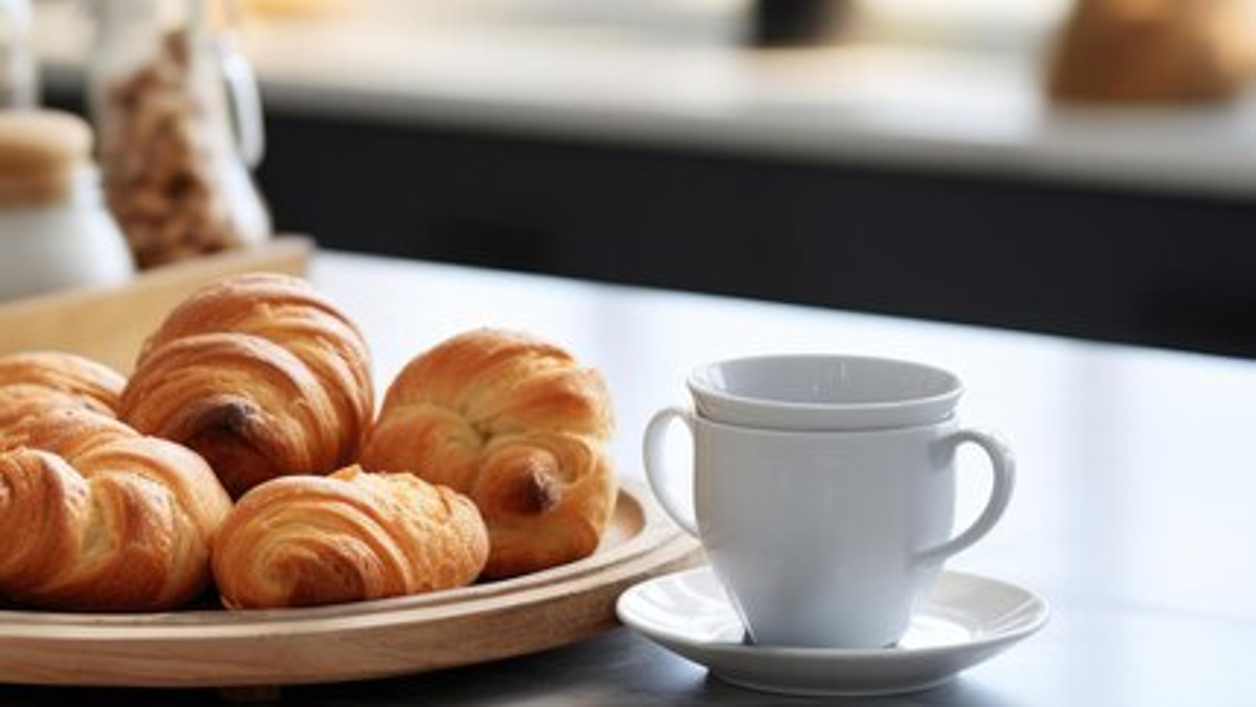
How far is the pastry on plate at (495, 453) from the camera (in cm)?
168.5
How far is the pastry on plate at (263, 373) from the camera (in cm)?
171.3
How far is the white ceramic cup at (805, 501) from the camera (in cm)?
160.6
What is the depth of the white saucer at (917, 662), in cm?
162.5
